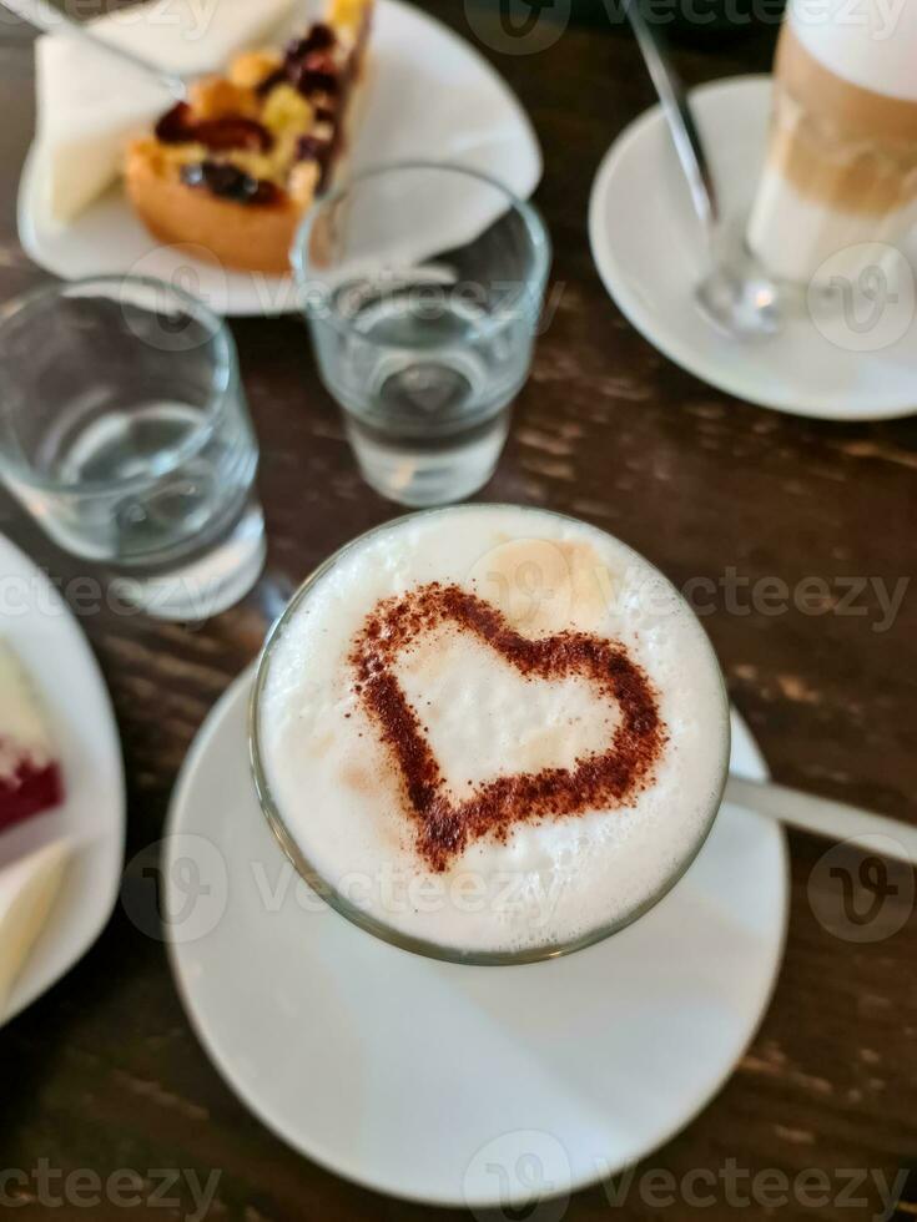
The clear drinking glass at (422, 319): how wide? In inches, please. Format: JSON
Answer:
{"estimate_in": 2.3}
the depth at the clear drinking glass at (422, 319)? In inches, please. Format: JSON
Answer:
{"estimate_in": 15.9}
Where along the depth axis is the latte macchiato glass at (490, 733), counting from the camera? In inches, please. Format: JSON
Answer:
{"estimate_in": 11.2}
would the latte macchiato glass at (490, 733) be more than 5.9 in across
Format: JSON
Answer:
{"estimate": false}
